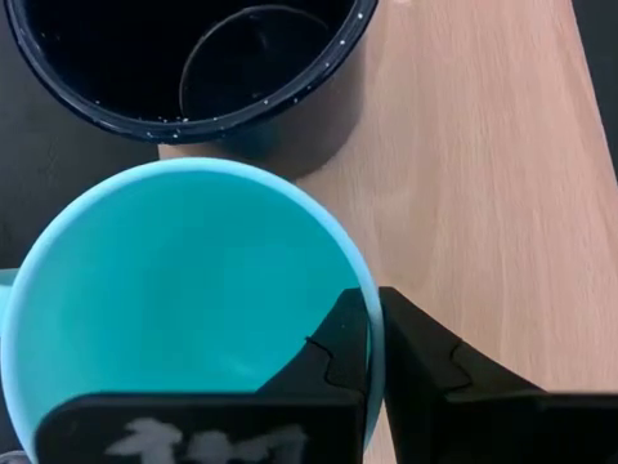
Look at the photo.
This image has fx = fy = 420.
i need the depth for the surface at (483, 262)
Answer in mm. Number only.
179
Could you estimate how far the surface at (214, 165) is from the camera in mm? Number only.
99
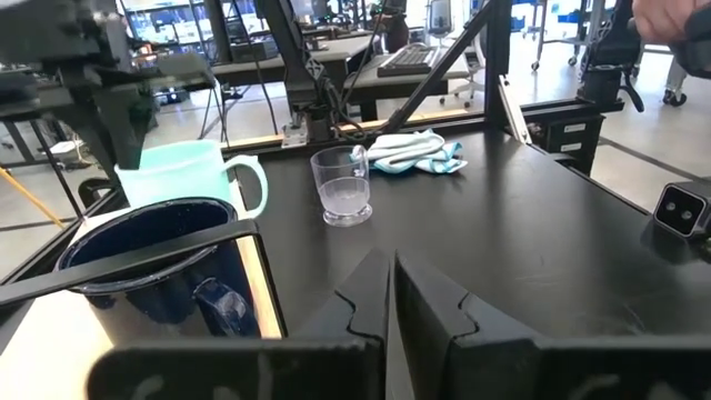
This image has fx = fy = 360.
i need the depth for the surface at (142, 317)
Answer in mm. Number only.
187
Could you estimate how far the surface at (173, 290) is from the camera in mm? Number only.
185
